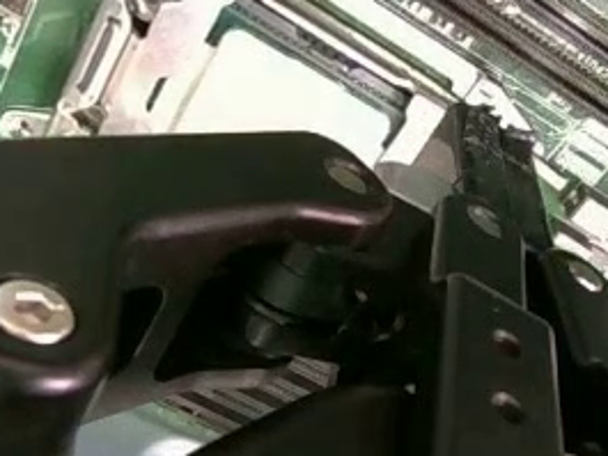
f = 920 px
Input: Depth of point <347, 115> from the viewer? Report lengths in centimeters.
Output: 19.5 cm
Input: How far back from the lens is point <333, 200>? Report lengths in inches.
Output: 4.5 in
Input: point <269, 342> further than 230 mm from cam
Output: no
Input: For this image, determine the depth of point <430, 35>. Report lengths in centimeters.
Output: 19.1 cm
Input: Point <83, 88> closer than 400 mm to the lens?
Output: yes
